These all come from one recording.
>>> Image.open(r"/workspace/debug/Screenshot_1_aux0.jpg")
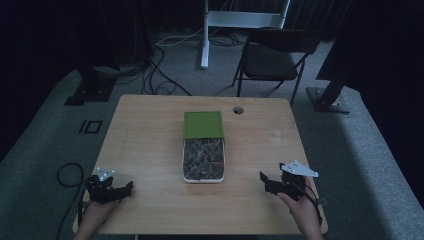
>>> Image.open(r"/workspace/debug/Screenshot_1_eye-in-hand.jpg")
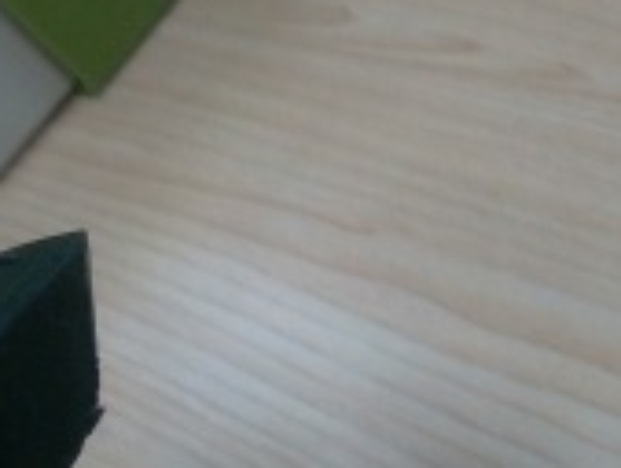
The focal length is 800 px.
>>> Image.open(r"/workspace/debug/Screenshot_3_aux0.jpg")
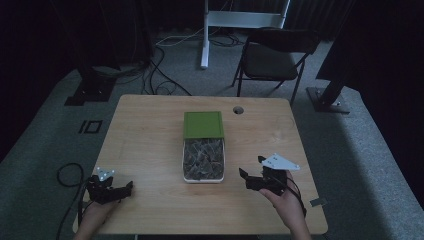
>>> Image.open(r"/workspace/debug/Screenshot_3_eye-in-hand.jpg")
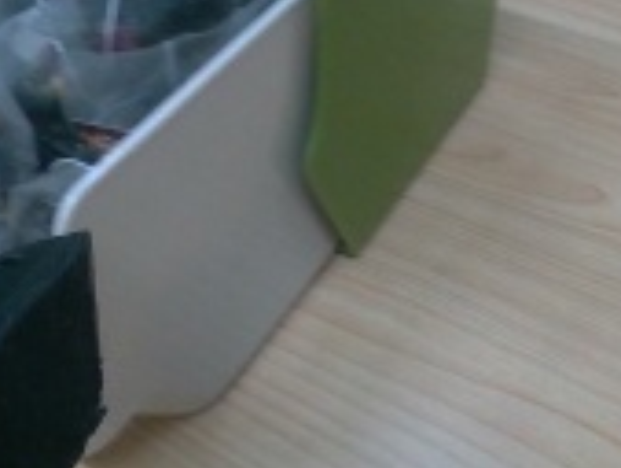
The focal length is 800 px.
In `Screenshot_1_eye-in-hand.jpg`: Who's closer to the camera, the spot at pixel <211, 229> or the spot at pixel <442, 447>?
spot at pixel <442, 447>
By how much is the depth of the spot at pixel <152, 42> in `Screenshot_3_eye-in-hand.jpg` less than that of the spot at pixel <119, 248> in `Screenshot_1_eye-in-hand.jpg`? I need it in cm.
4.3
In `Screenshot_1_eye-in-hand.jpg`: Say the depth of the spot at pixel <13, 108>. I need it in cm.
24.7
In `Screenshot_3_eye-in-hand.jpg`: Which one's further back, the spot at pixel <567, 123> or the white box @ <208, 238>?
spot at pixel <567, 123>
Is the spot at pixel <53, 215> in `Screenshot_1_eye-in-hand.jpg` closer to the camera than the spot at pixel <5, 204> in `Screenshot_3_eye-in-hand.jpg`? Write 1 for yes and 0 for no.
0
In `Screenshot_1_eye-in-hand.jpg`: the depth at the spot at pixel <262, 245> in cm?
23.5
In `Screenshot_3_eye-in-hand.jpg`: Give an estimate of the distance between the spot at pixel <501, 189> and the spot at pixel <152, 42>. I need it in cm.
16.2
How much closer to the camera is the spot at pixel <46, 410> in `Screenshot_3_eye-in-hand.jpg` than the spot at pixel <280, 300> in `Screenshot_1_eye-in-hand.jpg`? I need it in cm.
14.0
